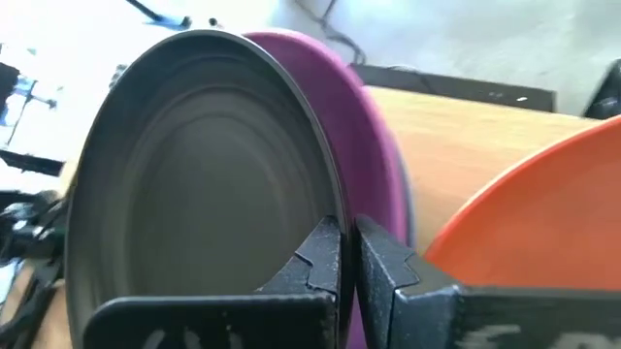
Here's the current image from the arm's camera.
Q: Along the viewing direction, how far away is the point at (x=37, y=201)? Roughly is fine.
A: 63 cm from the camera.
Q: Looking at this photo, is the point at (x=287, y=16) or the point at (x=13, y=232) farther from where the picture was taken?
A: The point at (x=287, y=16) is the more distant one.
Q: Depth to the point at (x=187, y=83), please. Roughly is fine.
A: Roughly 17 cm from the viewpoint.
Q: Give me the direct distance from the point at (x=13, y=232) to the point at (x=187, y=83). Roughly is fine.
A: Estimated: 61 cm.
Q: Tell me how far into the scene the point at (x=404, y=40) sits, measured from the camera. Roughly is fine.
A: It's roughly 132 cm from the lens.
